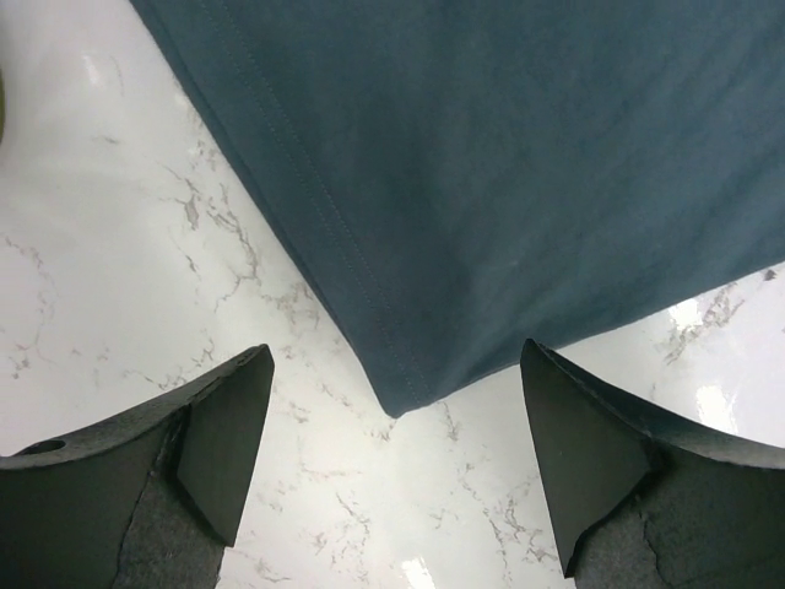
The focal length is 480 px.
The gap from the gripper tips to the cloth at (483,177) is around 0.075 m.
